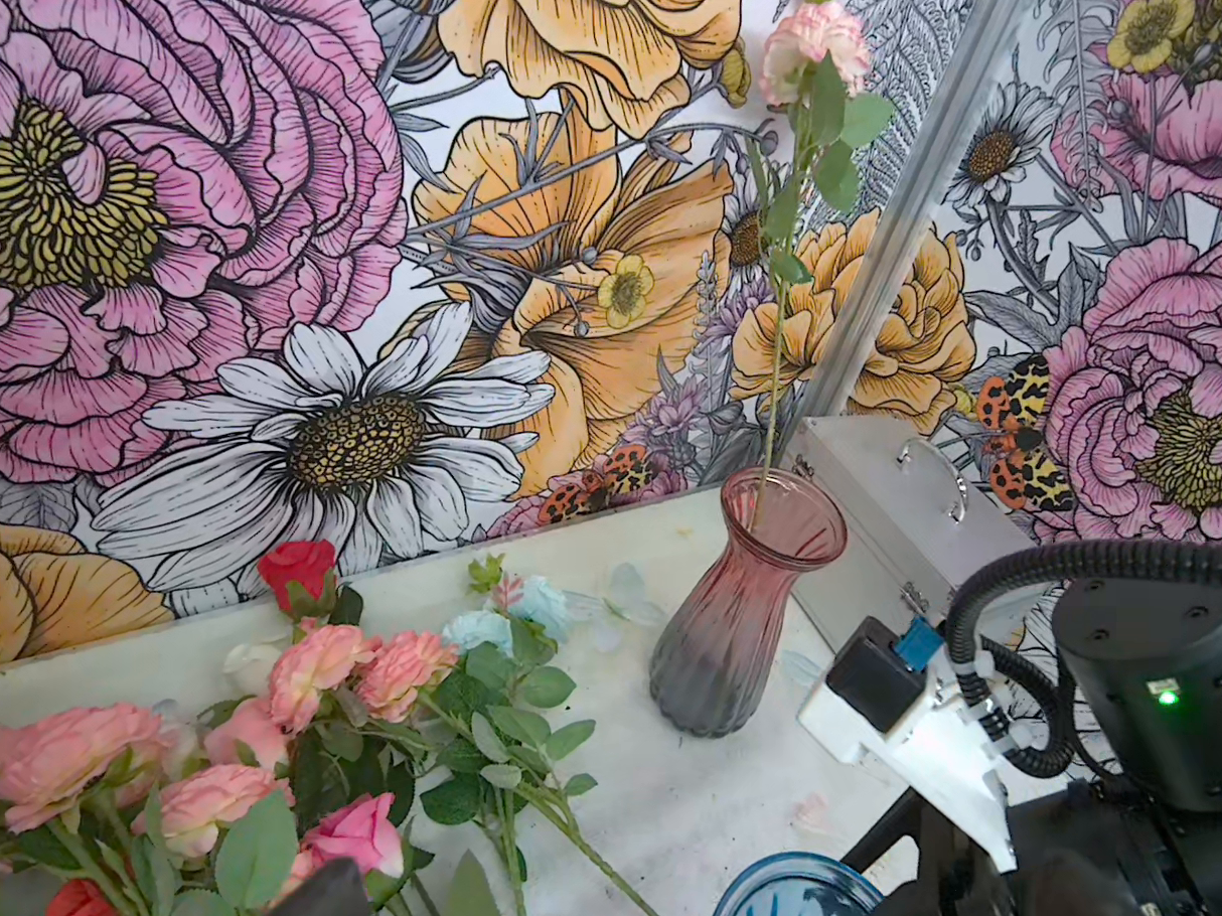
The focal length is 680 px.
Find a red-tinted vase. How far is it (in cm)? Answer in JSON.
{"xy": [713, 656], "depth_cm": 54.8}
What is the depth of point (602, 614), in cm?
66.5
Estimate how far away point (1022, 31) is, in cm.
66.5
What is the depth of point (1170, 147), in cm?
59.2
